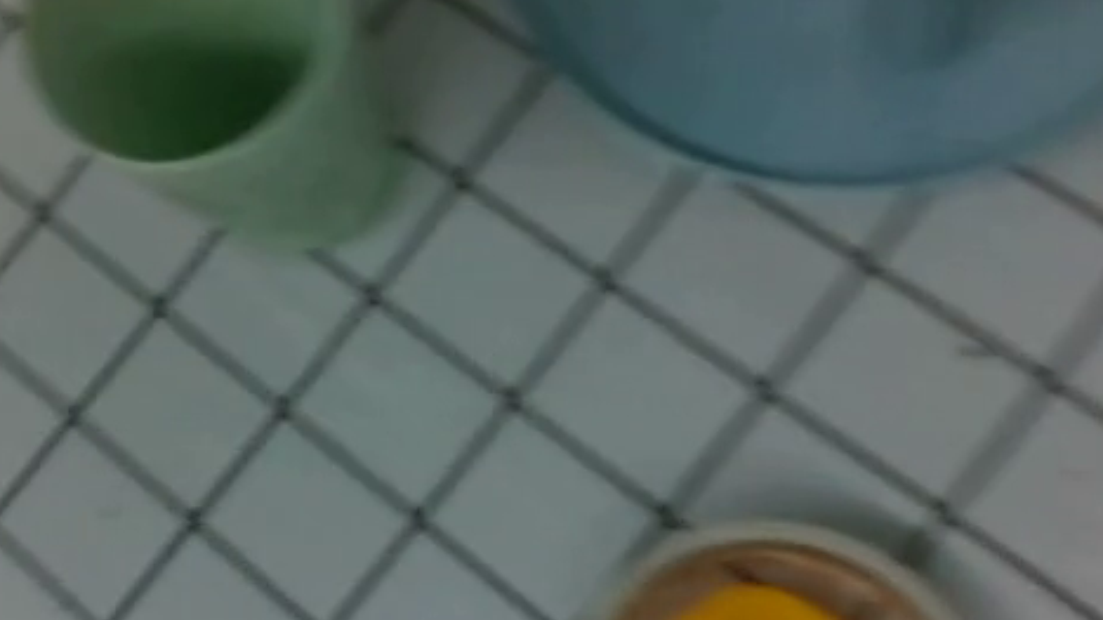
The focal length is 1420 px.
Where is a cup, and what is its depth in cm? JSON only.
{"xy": [194, 43], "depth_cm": 38.0}
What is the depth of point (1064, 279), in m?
0.347
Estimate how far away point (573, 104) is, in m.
0.387
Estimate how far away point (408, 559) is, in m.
0.371
